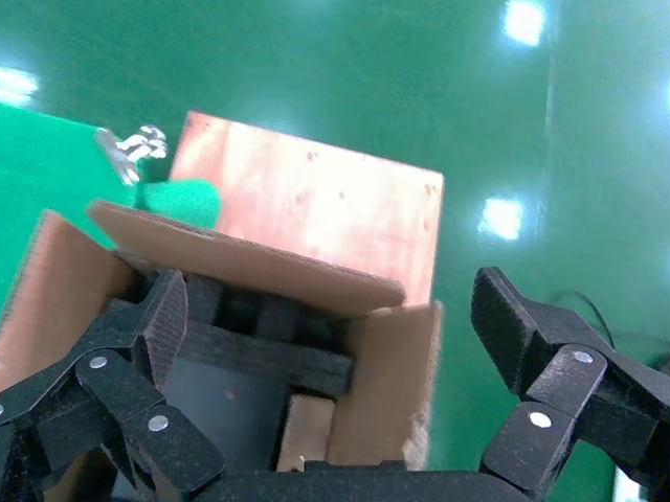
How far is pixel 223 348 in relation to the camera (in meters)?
0.419

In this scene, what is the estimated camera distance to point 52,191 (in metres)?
0.474

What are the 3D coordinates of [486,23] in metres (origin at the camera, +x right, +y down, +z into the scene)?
(0.200, -0.304, 0.624)

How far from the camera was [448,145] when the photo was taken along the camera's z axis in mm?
586

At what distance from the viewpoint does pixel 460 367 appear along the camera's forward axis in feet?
1.792

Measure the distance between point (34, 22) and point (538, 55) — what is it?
634mm

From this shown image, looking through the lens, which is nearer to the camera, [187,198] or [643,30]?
[187,198]

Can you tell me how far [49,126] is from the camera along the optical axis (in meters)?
0.483

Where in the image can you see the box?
(307,428)

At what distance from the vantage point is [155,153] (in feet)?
1.651

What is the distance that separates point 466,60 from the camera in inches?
24.00

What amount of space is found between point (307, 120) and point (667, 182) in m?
0.491

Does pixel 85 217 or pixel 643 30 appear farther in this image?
pixel 643 30

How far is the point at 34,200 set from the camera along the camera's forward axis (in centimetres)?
46.9

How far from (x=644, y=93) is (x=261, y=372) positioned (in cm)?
63.8

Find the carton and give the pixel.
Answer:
(377,386)

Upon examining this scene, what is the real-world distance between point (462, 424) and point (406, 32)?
0.489 meters

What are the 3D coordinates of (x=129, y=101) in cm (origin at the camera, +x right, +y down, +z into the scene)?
(-23.7, -17.2, 51.0)
